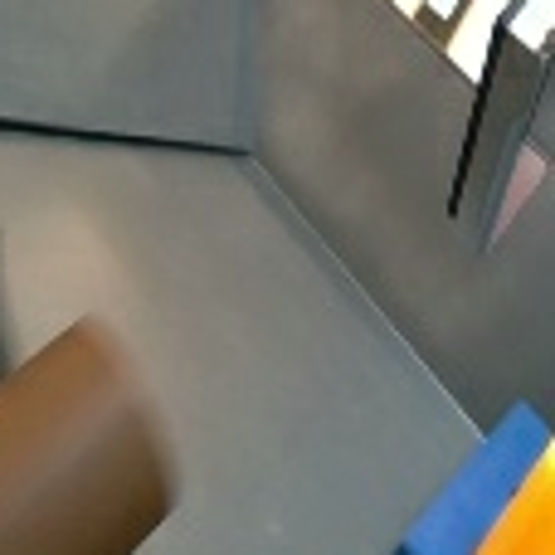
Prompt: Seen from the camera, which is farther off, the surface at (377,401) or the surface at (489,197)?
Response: The surface at (377,401)

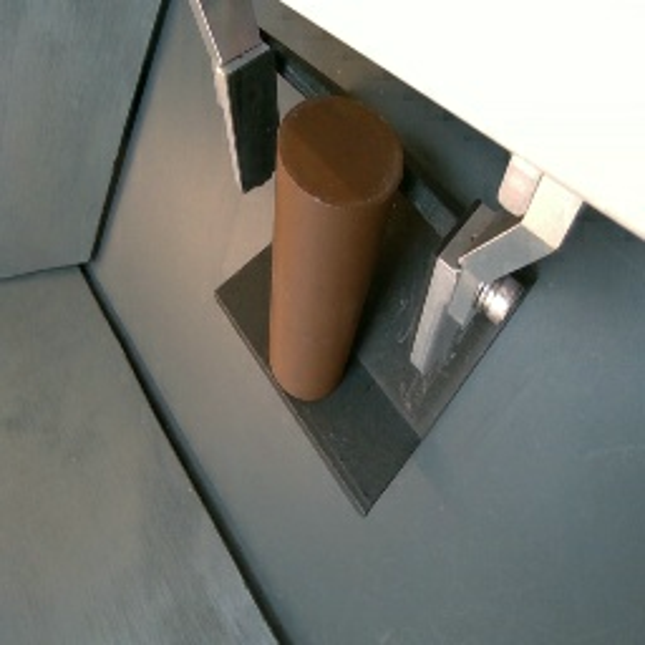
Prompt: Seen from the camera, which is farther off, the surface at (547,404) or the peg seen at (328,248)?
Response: The surface at (547,404)

